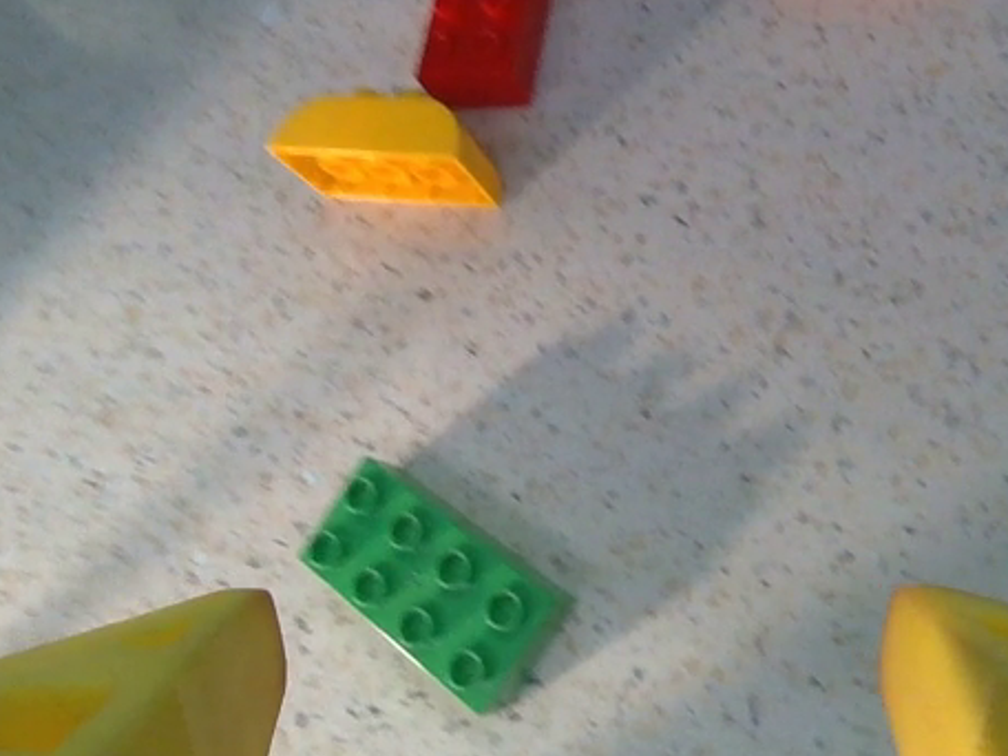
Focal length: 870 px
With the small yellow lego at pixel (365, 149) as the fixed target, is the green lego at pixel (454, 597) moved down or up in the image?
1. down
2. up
2

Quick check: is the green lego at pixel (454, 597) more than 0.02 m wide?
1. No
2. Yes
2

